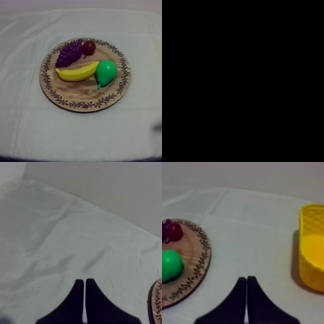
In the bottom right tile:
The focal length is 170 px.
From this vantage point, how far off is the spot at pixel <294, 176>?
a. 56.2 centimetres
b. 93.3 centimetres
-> a. 56.2 centimetres
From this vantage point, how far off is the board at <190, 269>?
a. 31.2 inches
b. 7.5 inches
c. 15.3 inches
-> c. 15.3 inches
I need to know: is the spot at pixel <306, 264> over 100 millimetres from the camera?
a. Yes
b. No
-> a. Yes
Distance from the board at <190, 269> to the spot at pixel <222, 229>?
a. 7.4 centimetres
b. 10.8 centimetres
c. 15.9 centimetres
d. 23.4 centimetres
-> c. 15.9 centimetres
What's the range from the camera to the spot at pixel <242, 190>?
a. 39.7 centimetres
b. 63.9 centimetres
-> b. 63.9 centimetres
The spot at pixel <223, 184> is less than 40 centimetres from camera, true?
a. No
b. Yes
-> a. No
